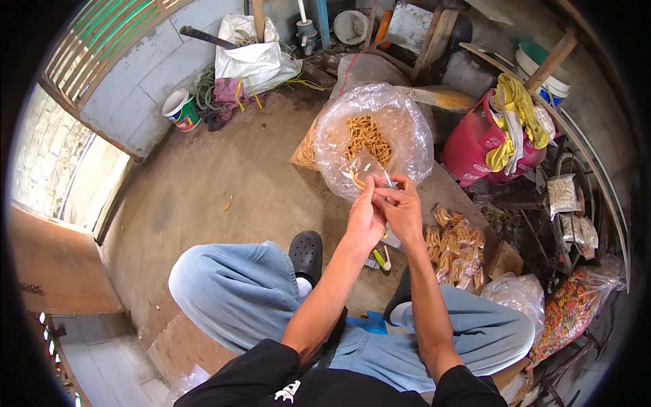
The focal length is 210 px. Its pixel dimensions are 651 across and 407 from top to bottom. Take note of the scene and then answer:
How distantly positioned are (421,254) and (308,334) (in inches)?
9.78

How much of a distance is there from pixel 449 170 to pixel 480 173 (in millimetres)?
161

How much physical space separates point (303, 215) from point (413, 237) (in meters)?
0.492

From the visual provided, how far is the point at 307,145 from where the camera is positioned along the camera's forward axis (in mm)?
701

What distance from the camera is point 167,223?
79.4 cm

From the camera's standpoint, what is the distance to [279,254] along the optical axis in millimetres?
530

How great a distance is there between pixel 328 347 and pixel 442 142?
0.835m

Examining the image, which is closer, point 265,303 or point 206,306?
point 206,306

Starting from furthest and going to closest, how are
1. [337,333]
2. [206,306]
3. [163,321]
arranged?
[163,321], [337,333], [206,306]

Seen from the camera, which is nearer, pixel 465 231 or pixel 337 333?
pixel 337 333

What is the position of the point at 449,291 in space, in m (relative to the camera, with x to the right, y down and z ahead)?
(0.360, 0.236, 0.508)

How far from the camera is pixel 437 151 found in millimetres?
780

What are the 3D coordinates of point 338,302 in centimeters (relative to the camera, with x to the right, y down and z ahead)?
(1.7, 16.2, 34.8)

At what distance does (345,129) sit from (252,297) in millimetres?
507

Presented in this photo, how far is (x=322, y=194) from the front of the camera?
2.589 feet

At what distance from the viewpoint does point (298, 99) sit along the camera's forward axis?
0.893 meters

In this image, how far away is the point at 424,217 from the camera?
754 mm

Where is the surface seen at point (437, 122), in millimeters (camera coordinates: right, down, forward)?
(451, -368, 721)

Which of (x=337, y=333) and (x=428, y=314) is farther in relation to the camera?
(x=337, y=333)

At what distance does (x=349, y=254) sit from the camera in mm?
356

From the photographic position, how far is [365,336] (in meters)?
0.428

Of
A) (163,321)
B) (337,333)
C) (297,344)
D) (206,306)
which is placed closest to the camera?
(206,306)

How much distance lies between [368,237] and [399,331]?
0.529m
